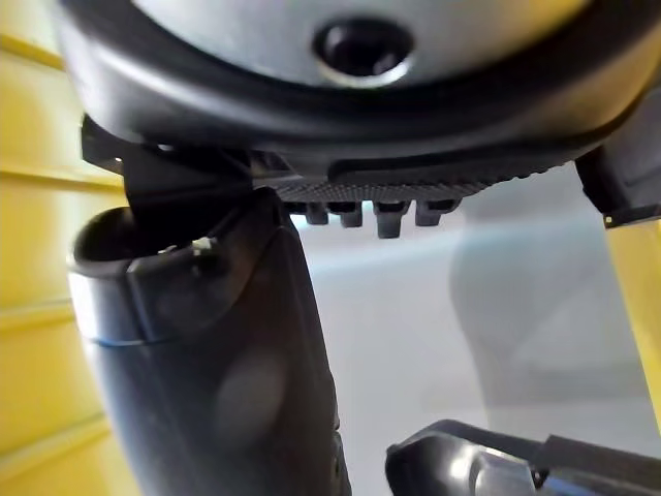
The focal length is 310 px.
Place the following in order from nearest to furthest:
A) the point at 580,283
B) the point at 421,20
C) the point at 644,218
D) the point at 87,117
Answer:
1. the point at 421,20
2. the point at 87,117
3. the point at 644,218
4. the point at 580,283

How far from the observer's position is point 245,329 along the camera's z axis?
0.061m

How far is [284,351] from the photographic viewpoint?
67 millimetres

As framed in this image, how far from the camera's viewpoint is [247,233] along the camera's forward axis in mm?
66

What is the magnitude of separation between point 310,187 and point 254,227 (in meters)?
0.019

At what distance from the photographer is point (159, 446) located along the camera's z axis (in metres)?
0.058

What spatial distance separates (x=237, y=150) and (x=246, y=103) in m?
0.013

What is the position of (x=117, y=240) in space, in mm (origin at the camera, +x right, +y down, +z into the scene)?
(-44, -3, 63)

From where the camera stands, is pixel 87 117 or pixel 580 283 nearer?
pixel 87 117

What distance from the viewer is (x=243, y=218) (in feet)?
0.218

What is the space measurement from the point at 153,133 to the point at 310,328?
0.175ft

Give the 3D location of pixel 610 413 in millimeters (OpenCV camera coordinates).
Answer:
(157, 92, 178)

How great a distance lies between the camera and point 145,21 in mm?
47

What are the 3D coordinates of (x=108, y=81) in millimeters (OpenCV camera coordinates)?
(-39, -30, 53)

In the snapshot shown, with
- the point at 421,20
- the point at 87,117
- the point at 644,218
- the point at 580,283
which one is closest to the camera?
the point at 421,20

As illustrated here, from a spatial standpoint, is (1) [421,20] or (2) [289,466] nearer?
(1) [421,20]

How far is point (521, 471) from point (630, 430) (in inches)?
5.96

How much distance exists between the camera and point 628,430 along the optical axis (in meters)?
0.175

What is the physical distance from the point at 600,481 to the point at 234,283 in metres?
0.099

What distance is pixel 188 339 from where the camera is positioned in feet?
0.184

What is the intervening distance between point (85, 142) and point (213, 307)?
0.149 ft

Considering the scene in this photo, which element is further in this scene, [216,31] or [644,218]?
[644,218]

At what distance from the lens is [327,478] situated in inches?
3.27
